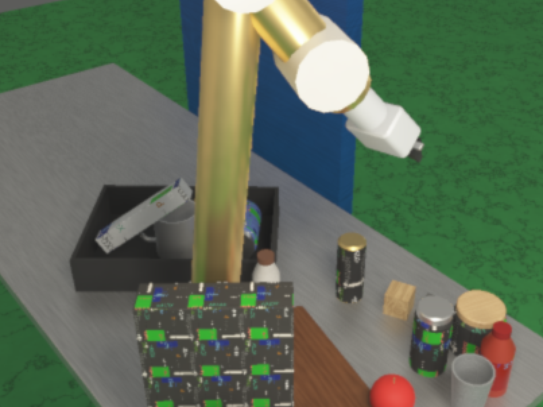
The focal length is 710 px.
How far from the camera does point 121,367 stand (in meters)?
1.232

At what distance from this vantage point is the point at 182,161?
5.879 ft

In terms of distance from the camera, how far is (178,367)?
3.282 feet

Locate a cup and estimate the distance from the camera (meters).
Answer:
[466, 394], 1.063 meters

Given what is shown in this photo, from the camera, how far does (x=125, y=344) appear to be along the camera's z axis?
1.276 m

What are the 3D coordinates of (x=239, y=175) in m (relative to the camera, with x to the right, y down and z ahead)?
(-0.043, -0.038, 0.969)

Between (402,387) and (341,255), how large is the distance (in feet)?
0.919

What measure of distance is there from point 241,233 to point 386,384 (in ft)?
1.074

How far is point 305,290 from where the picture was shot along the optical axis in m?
1.380

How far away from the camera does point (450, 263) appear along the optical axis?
266.2 centimetres

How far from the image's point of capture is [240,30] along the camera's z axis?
85.1 cm

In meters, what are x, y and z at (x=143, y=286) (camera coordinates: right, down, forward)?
(-0.172, 0.111, 0.980)

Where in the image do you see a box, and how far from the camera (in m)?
(216,356), 0.989 m

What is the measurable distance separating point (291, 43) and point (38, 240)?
892 mm

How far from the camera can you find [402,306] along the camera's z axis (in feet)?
4.236
